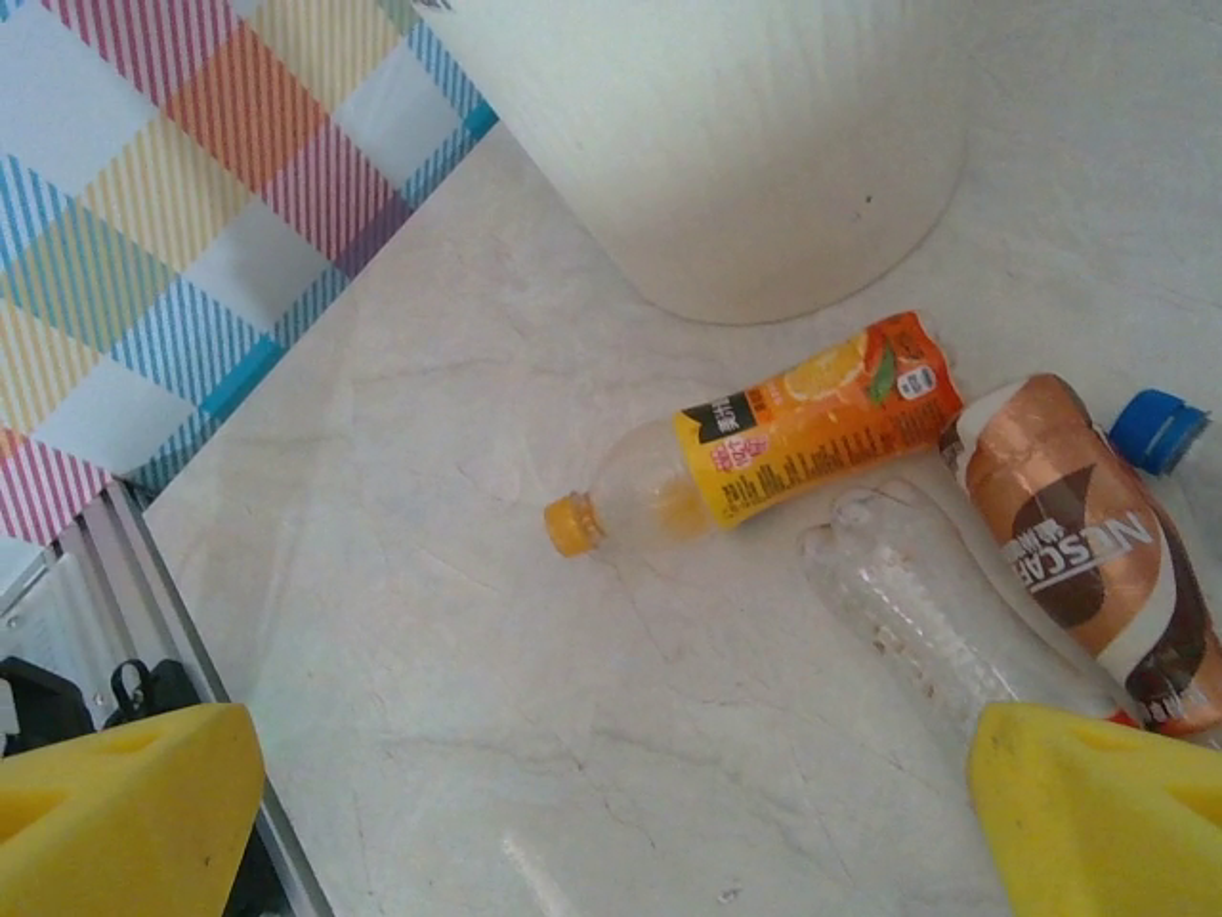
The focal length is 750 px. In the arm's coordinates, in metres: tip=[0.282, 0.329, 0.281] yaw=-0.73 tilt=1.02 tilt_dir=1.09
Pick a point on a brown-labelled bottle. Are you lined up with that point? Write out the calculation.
Brown-labelled bottle: at (1079, 564)
Going straight down, the gripper lands at: (859, 835)
Gap right in the image ≈ 0.097 m
Gap up in the image ≈ 0.082 m
Image right, in the arm's axes = (cos(yaw), sin(yaw)) = (cos(-0.73), sin(-0.73)) = (0.745, -0.667)
Image up, in the arm's axes = (-sin(yaw), cos(yaw)) = (0.667, 0.745)
Move = gap right × image right + gap up × image up = 0.097 × (0.745, -0.667) + 0.082 × (0.667, 0.745) = (0.127, -0.004) m
New position = tip + move = (0.282, 0.329) + (0.127, -0.004) = (0.409, 0.325) m
Distance to move = √(0.127² + (-0.004)²) = 0.127 m
Lined up (within 0.02 m)? 0.127 ≥ 0.02, so no
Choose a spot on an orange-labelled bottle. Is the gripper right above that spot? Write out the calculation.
Orange-labelled bottle: at (793, 446)
Going straight down, the gripper lands at: (859, 835)
Gap right in the image ≈ 0.003 m
Gap up in the image ≈ 0.154 m
Image right, in the arm's axes = (cos(yaw), sin(yaw)) = (cos(-0.73), sin(-0.73)) = (0.745, -0.667)
Image up, in the arm's axes = (-sin(yaw), cos(yaw)) = (0.667, 0.745)
Move = gap right × image right + gap up × image up = 0.003 × (0.745, -0.667) + 0.154 × (0.667, 0.745) = (0.105, 0.113) m
New position = tip + move = (0.282, 0.329) + (0.105, 0.113) = (0.387, 0.442) m
Distance to move = √(0.105² + 0.113²) = 0.154 m
Lined up (within 0.02 m)? 0.154 ≥ 0.02, so no
